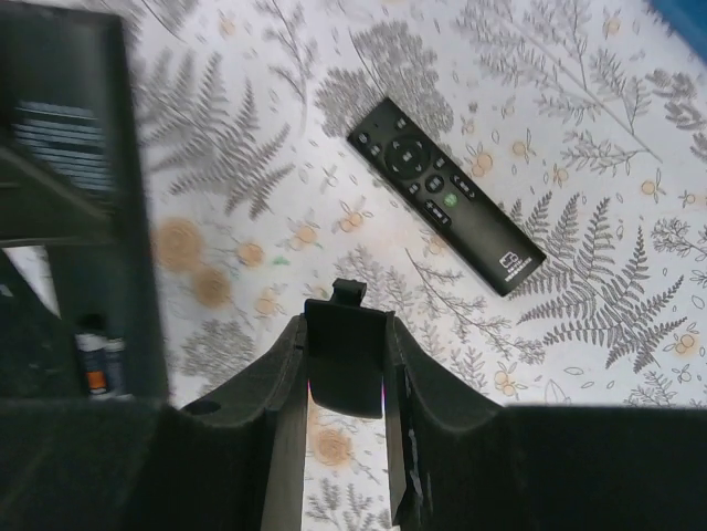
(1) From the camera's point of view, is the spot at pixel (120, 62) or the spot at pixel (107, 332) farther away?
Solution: spot at pixel (107, 332)
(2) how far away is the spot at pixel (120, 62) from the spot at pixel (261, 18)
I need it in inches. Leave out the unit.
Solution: 7.5
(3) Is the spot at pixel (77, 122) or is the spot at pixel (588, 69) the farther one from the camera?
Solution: spot at pixel (588, 69)
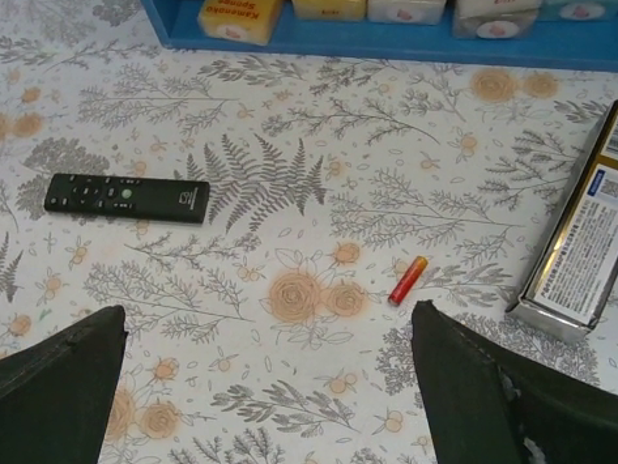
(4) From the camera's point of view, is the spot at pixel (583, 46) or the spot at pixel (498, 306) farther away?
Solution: spot at pixel (583, 46)
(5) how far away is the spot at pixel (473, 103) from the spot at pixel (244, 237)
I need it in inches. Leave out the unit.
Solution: 9.3
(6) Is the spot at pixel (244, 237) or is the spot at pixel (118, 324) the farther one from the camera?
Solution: spot at pixel (244, 237)
